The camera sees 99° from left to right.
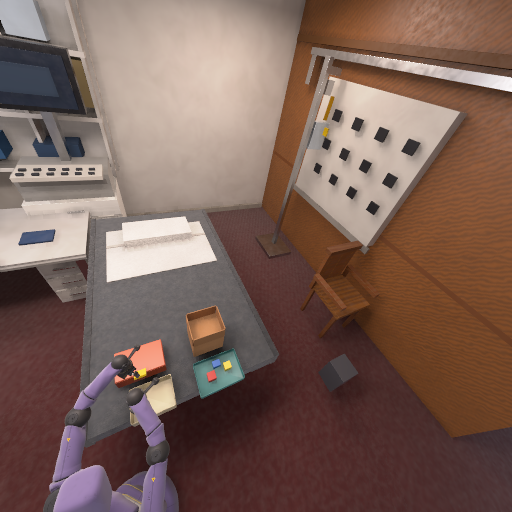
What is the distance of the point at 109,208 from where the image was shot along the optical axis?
2.324 m

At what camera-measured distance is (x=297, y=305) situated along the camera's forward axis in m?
2.760

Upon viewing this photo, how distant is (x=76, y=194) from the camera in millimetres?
2156

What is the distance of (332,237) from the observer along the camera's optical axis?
2.833m

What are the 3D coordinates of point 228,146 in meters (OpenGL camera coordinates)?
(-0.421, 1.677, -3.297)

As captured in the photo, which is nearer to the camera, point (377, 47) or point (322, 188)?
point (377, 47)

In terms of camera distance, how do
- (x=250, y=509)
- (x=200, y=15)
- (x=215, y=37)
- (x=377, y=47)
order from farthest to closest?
(x=215, y=37) → (x=200, y=15) → (x=377, y=47) → (x=250, y=509)

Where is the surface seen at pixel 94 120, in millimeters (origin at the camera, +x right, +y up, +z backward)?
(-1643, 1378, -2190)

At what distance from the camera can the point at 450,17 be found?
149.3cm

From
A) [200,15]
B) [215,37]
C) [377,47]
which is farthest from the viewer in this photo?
[215,37]

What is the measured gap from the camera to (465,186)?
1585 mm

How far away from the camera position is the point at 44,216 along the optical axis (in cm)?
208.1

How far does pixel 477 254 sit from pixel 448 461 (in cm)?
179.7

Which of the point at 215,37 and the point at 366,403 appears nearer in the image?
the point at 366,403

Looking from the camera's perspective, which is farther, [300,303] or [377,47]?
[300,303]

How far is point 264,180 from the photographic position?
4.008 meters

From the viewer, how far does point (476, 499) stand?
1.705 m

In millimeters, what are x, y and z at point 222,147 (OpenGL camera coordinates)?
(-509, 1647, -3268)

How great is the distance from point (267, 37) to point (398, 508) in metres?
4.716

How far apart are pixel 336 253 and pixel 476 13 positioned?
180.9 centimetres

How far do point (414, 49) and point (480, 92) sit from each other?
2.053 ft

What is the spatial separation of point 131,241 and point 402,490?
3002mm

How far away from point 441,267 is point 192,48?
3.353 m
